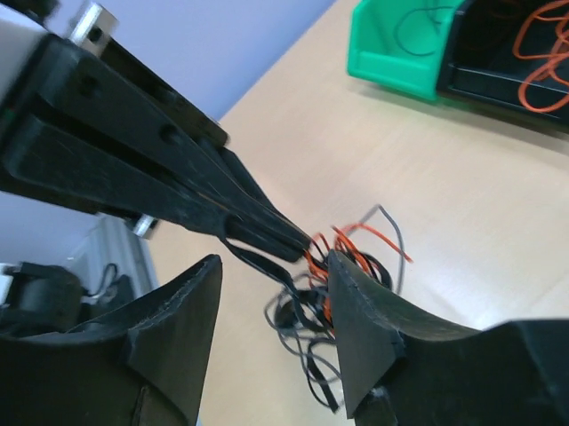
sideways alignment to the green bin at (397,37) = Right: 133 mm.
fingertip-to-black bin at (483,73) lateral offset = Right: 163 mm.
approach-axis distance from fingertips to the green bin at (397,37) = 326 mm.
approach-axis distance from fingertips to the black bin at (483,73) = 183 mm.
